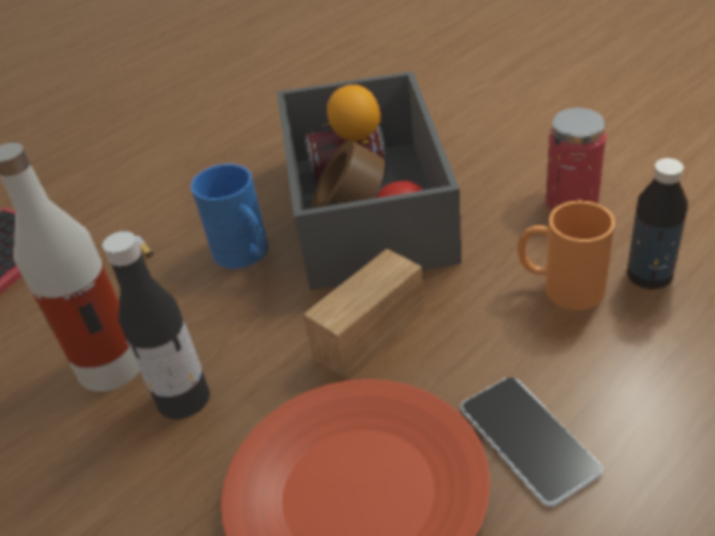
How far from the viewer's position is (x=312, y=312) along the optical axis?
3.016 feet

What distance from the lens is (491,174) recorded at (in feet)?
3.942

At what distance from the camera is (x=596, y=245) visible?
2.986 feet

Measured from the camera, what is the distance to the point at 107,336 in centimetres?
92.4

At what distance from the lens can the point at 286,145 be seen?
3.590 feet

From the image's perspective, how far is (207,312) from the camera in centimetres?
104.7

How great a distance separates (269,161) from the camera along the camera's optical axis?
50.77 inches

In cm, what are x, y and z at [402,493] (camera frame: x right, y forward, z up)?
(4.5, 80.9, -22.5)

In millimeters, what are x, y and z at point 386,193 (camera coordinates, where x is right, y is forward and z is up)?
(38, 1057, 95)

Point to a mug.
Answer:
(571, 257)

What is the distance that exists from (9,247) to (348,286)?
1.693ft

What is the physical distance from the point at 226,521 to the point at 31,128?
0.906m

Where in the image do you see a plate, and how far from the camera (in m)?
[355,495], 0.815 m

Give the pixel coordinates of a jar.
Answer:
(574,157)

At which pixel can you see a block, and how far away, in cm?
(366, 312), 91.1 cm

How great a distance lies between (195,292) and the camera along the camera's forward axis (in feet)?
3.540
